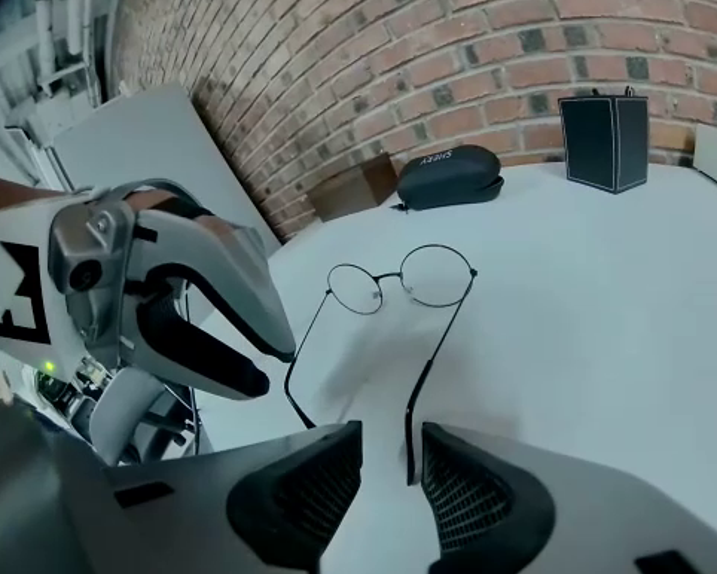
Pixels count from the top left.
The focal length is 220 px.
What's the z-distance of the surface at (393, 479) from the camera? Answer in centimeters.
8.7 cm.
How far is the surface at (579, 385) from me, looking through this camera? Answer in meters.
0.073 m.
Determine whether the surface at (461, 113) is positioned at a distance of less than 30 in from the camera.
Yes.
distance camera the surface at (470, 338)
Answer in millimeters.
132 mm.
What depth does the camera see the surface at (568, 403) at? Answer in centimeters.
7.0 cm.
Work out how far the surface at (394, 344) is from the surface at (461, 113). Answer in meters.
0.481 m.
